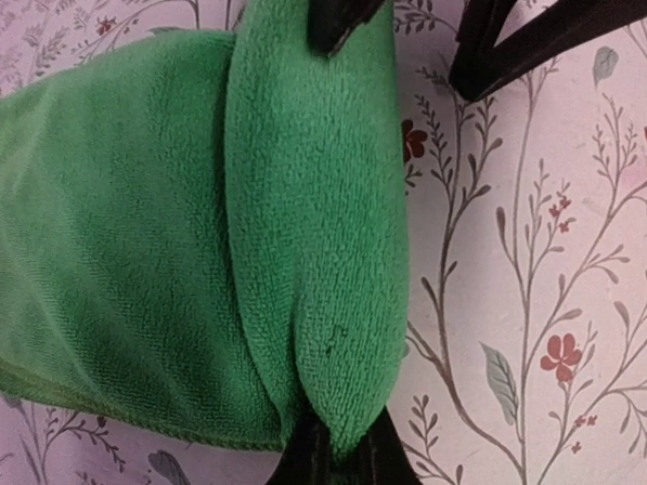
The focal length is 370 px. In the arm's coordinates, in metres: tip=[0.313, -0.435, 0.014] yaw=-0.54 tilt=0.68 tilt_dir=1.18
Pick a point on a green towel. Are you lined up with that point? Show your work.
Green towel: at (203, 224)
Spot straight below the gripper: (345, 406)
Error right in the image ≈ -0.040 m
Error up in the image ≈ 0.052 m
Image right, in the arm's axes = (cos(yaw), sin(yaw)) = (cos(-0.54), sin(-0.54)) = (0.858, -0.514)
Image up, in the arm's axes = (-sin(yaw), cos(yaw)) = (0.514, 0.858)
Move = error right × image right + error up × image up = -0.040 × (0.858, -0.514) + 0.052 × (0.514, 0.858) = (-0.008, 0.065) m
New position = tip + move = (0.313, -0.435) + (-0.008, 0.065) = (0.305, -0.370) m
Length of the move = √((-0.008)² + 0.065²) = 0.065 m
Lined up (within 0.02 m)? 0.065 ≥ 0.02, so no
